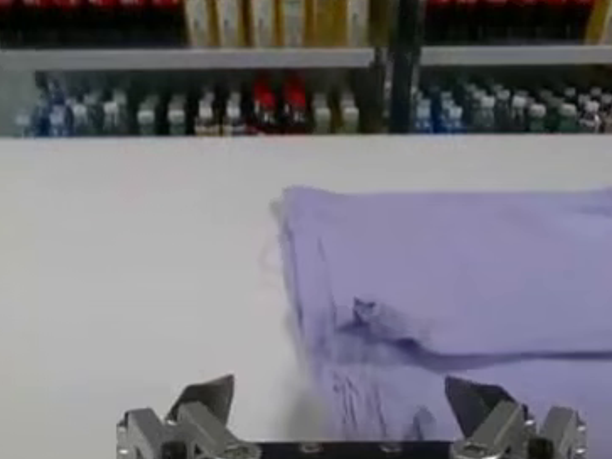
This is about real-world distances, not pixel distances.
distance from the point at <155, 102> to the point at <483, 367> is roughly 51.6 in
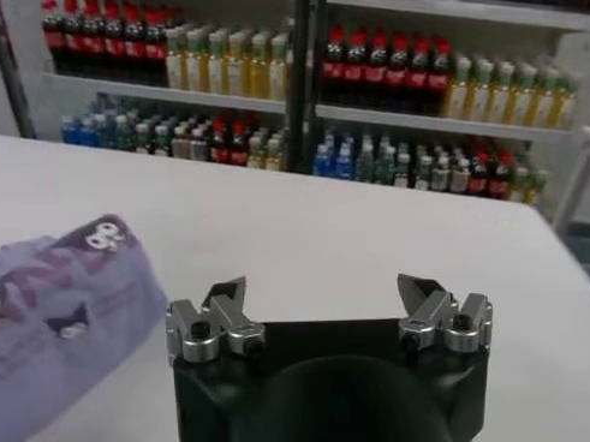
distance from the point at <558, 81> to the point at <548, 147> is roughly 13.5 in
